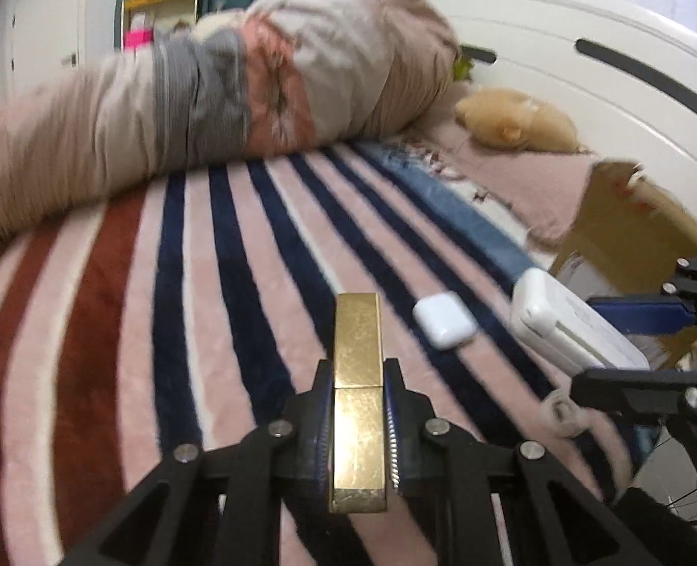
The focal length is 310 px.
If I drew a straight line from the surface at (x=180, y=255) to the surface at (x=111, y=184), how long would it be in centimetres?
22.7
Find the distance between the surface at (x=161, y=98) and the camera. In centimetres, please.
33.0
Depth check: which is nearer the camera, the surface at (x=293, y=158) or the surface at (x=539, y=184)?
surface at (x=539, y=184)
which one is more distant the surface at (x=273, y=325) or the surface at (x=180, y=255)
surface at (x=180, y=255)
